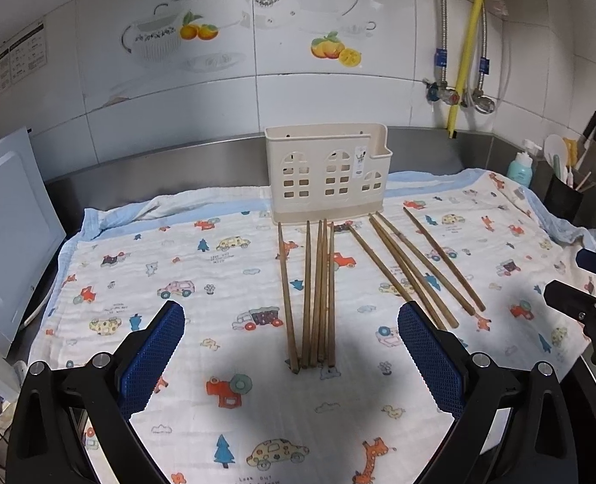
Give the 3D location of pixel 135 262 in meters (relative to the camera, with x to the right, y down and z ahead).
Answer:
(-0.244, 0.034, 0.347)

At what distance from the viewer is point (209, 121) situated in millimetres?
419

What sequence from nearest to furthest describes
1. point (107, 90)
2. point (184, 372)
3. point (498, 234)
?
point (184, 372) → point (107, 90) → point (498, 234)

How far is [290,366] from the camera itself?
0.238 meters

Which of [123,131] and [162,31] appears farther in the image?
[123,131]

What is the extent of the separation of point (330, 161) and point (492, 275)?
0.973 feet

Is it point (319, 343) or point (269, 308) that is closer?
point (319, 343)

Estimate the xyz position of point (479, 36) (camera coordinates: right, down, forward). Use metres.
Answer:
(0.437, -0.473, 0.369)

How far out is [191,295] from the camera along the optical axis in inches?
12.04

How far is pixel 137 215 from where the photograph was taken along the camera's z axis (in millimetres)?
426

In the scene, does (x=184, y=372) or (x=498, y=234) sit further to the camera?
(x=498, y=234)

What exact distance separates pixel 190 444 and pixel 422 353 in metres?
0.211

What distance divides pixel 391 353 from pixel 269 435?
14.4 cm

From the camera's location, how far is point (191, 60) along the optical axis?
342 millimetres

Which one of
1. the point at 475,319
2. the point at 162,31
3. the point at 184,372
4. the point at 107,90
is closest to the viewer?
the point at 184,372

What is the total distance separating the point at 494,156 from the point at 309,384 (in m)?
0.740

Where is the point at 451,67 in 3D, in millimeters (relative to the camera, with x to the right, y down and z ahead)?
(357, -392, 435)

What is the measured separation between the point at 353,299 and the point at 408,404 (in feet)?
0.459

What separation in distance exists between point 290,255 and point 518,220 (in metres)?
0.488

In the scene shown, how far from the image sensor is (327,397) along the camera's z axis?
0.213 meters

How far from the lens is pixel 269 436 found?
182 mm

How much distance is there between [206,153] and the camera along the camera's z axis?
1.404ft

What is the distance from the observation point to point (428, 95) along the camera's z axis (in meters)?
0.473
